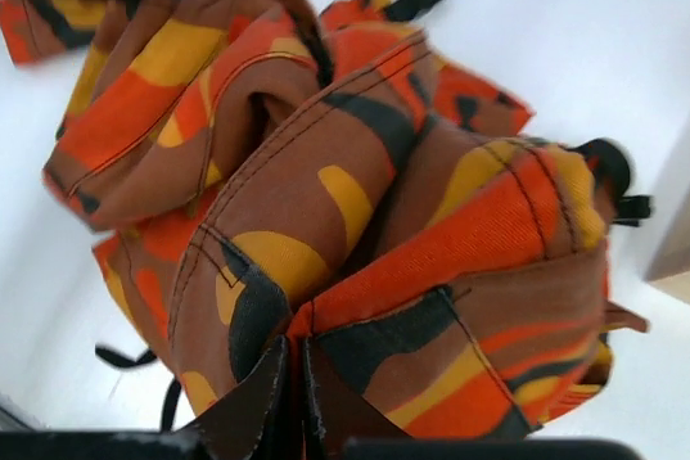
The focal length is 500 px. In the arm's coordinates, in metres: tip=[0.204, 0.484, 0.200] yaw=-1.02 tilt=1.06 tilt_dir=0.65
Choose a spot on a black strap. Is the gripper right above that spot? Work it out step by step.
Black strap: pixel (410, 5)
Spot straight below the gripper: (293, 351)
Error right in the image ≈ 0.048 m
Error up in the image ≈ 0.246 m
Image right, in the arm's axes = (cos(yaw), sin(yaw)) = (cos(-1.02), sin(-1.02)) = (0.523, -0.852)
Image up, in the arm's axes = (-sin(yaw), cos(yaw)) = (0.852, 0.523)
Move = error right × image right + error up × image up = 0.048 × (0.523, -0.852) + 0.246 × (0.852, 0.523) = (0.235, 0.088) m
New position = tip + move = (0.204, 0.484) + (0.235, 0.088) = (0.439, 0.572) m
Distance to move = √(0.235² + 0.088²) = 0.251 m
Lined up (within 0.02 m)? 0.251 ≥ 0.02, so no
